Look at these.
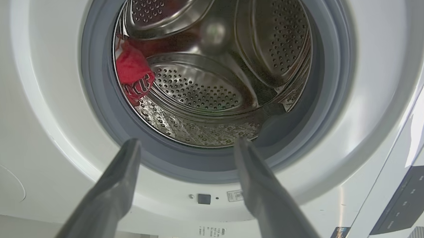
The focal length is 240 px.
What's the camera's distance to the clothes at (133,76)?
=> Approximately 0.465 m.
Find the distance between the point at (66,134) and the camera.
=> Approximately 0.362 m.
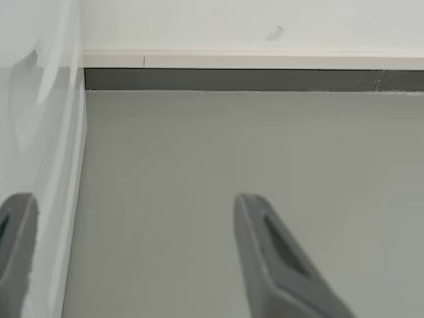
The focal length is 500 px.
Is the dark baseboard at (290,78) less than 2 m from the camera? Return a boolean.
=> True
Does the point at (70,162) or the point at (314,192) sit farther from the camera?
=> The point at (314,192).
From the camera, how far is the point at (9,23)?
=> Approximately 0.287 m.
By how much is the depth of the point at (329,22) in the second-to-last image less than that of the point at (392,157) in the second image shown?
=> 0.507 m.
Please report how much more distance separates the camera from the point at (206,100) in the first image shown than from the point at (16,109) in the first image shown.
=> Approximately 0.430 m.
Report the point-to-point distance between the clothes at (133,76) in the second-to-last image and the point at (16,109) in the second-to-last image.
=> Approximately 0.204 m.
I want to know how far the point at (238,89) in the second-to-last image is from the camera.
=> Approximately 0.733 m.
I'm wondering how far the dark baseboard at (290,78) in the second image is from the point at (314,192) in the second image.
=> Approximately 0.244 m.
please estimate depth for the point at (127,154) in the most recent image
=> Approximately 0.737 m.
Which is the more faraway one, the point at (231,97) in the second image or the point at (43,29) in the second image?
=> The point at (231,97) in the second image.
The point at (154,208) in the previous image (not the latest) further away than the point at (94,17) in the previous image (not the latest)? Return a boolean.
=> True
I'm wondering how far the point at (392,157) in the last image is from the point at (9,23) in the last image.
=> Approximately 0.631 m.
